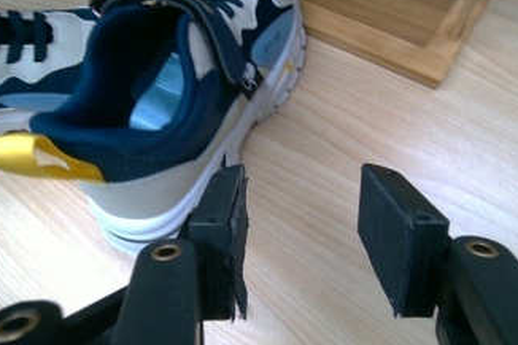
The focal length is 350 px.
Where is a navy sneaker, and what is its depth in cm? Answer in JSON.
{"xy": [196, 53], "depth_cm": 16.0}
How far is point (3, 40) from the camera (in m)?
0.220
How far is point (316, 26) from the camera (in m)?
0.257
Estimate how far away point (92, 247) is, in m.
0.222
